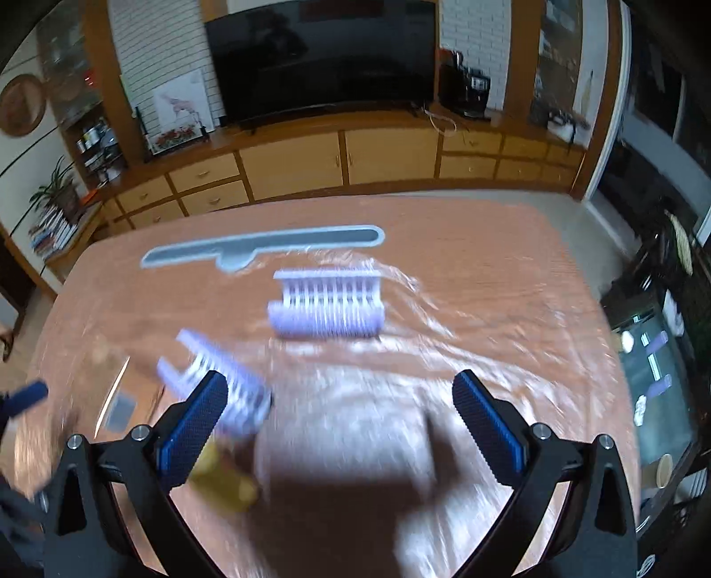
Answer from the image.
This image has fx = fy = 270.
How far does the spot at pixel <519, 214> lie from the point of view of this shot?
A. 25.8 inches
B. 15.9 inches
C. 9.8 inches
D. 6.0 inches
C
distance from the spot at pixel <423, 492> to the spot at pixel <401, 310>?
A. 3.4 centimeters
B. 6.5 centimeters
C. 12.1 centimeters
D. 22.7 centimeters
C
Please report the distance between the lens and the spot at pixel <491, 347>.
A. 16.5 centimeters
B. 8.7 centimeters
A
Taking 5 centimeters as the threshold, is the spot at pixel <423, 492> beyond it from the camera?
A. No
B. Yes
B
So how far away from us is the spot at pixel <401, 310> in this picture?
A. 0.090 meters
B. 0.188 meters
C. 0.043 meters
B
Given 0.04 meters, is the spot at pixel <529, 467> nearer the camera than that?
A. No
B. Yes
A
